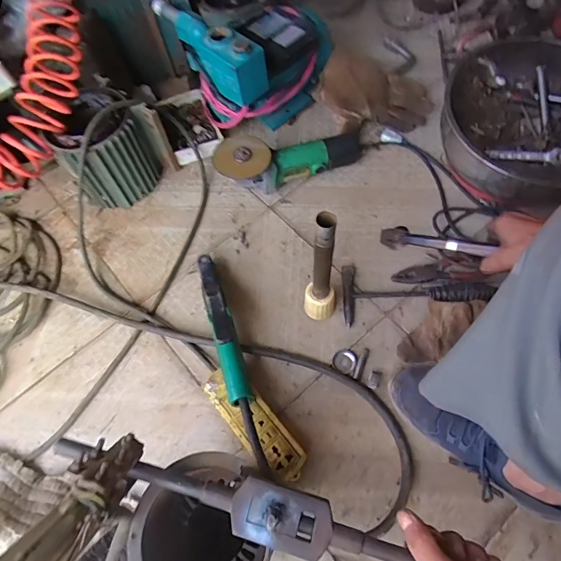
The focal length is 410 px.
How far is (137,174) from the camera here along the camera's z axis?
0.76 meters

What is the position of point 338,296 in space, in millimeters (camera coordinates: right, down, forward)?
(98, 26, 684)

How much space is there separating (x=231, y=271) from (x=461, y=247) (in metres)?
0.37

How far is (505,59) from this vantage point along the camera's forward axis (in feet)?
2.44

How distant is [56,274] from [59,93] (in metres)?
0.31

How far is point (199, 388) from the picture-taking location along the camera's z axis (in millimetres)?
631

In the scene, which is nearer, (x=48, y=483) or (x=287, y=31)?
(x=48, y=483)

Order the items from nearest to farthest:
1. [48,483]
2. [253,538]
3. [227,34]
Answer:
[253,538] < [48,483] < [227,34]

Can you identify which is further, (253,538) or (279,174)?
(279,174)

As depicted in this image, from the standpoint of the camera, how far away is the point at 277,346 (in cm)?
65.4

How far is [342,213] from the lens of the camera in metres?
0.75

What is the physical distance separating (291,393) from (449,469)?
9.56 inches

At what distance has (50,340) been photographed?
68.6 centimetres

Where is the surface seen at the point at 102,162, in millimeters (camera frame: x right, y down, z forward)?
(-299, -199, 686)

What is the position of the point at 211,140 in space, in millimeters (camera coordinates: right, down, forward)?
(-138, -278, 810)

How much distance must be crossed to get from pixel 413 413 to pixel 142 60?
0.90 m

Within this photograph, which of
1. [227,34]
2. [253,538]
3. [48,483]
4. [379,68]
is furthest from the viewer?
[379,68]

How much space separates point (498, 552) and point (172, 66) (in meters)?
1.07

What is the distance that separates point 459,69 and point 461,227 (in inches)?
12.37

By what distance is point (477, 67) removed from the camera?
774mm

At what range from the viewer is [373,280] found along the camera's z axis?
70.1cm

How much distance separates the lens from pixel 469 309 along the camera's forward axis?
0.61 m

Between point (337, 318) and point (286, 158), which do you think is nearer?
point (337, 318)
